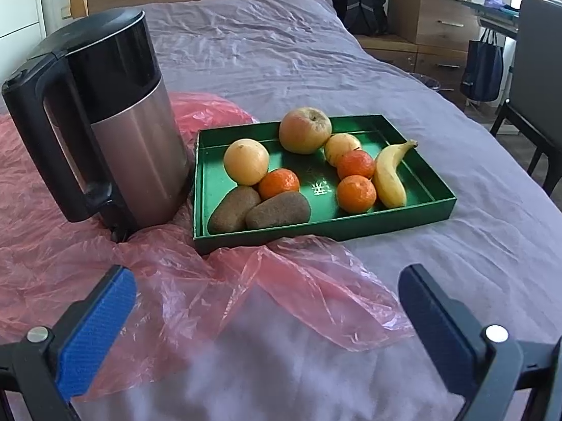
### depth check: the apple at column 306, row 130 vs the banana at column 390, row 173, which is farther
the apple

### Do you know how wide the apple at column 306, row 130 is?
about 7.6 centimetres

